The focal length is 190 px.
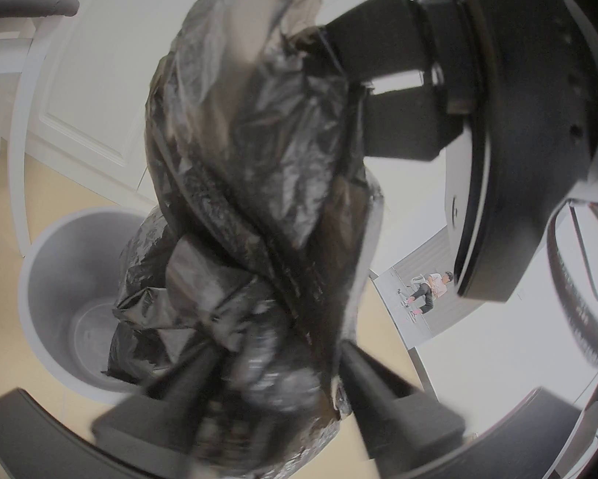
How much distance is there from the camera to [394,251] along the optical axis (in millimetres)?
2042

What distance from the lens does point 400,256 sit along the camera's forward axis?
214.4 cm

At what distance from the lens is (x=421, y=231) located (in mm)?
1847

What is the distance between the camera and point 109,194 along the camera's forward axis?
36.7 cm

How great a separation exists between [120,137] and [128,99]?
0.092 meters

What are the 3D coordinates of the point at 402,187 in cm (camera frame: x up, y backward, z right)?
(18.8, -63.7, 37.7)

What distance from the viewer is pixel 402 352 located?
157.3 cm

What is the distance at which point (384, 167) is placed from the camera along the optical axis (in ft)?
1.842

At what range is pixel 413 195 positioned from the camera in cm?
68.2

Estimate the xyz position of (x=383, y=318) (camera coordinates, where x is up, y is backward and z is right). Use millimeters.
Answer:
(-786, -1762, 862)

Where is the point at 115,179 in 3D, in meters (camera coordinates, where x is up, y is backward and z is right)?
(0.161, -0.350, -0.472)

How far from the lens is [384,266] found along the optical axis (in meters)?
2.233

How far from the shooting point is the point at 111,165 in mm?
320

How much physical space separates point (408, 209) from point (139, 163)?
92.4 centimetres
